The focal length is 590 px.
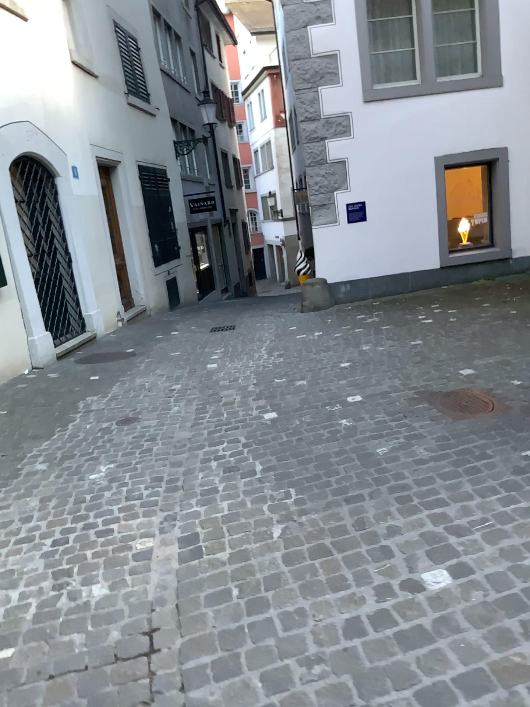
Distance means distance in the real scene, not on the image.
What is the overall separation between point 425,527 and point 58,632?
55.5 inches

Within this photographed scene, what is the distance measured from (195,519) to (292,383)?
207 cm

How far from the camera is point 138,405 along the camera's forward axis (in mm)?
4711

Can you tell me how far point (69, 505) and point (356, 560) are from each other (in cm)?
160

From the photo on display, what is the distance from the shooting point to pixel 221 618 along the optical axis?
202 cm

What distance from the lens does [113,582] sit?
7.61 ft

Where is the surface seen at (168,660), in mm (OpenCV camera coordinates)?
(-302, 996, 1869)

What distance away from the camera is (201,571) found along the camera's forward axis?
2.31 m

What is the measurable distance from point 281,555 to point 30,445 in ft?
7.95

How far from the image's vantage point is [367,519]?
8.11 feet

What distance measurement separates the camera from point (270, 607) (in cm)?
202

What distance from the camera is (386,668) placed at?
1.66 m

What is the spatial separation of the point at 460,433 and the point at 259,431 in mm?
1240

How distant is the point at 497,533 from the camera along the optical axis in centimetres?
219

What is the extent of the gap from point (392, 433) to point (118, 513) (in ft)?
5.01

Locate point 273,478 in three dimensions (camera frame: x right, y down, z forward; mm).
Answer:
(49, 680, 3039)

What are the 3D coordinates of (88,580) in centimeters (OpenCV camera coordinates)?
(-70, 94, 236)

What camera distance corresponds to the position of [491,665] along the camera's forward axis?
63.3 inches
